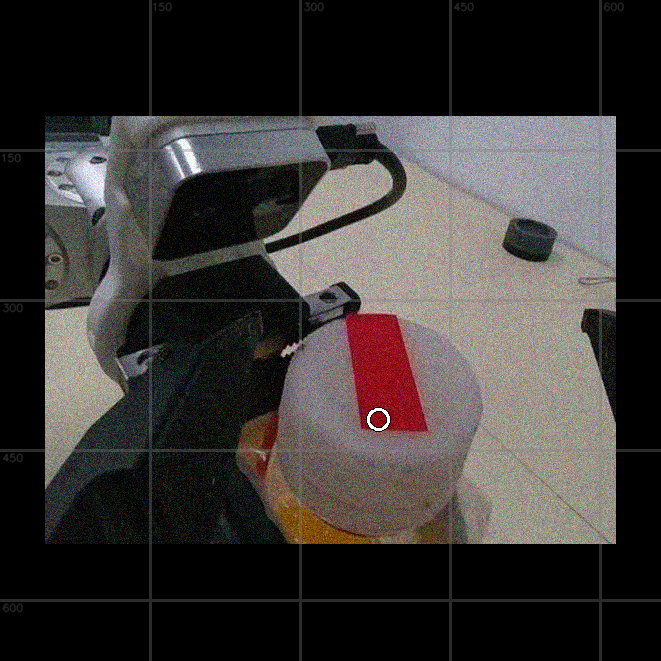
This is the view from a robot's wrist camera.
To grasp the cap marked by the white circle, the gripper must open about 3.7 cm.
